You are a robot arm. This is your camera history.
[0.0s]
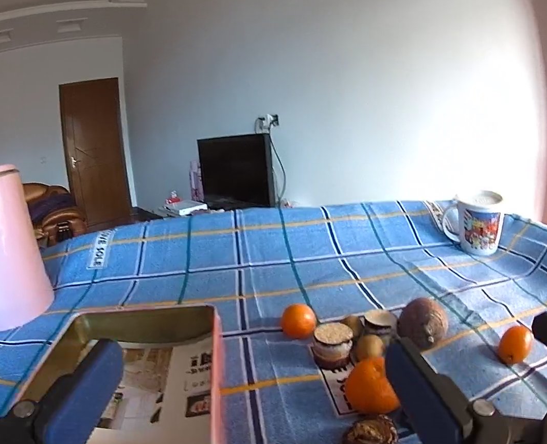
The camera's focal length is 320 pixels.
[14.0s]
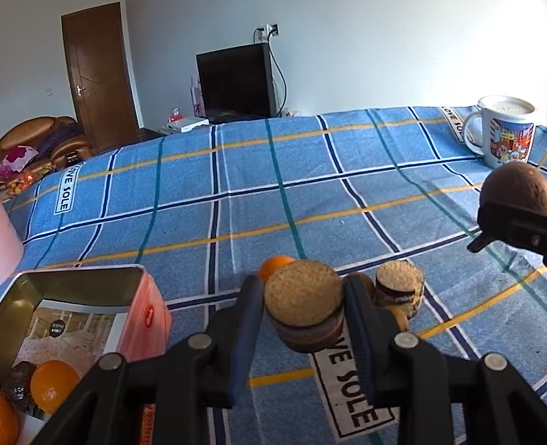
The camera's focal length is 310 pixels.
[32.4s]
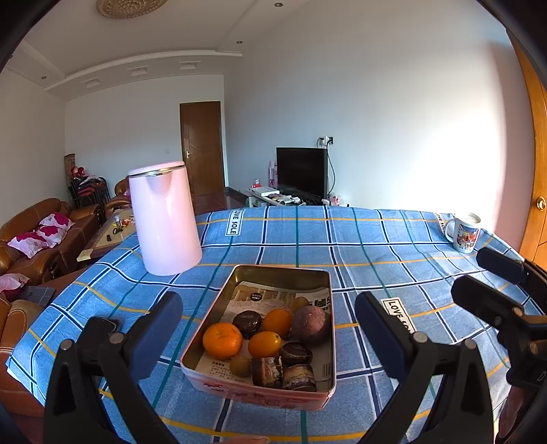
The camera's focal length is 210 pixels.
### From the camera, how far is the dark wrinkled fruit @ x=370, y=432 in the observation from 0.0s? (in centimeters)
15.5 cm

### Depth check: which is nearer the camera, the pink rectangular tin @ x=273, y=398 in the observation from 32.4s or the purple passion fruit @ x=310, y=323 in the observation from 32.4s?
The pink rectangular tin

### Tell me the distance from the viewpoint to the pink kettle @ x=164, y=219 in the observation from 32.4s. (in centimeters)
35.1 cm

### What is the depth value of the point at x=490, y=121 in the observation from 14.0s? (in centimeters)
32.2 cm

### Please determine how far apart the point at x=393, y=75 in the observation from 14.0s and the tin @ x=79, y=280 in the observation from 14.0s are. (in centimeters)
132.9 cm

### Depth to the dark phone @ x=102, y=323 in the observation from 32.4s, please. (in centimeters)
23.0 cm

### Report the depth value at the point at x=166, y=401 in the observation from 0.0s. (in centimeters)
21.0 cm

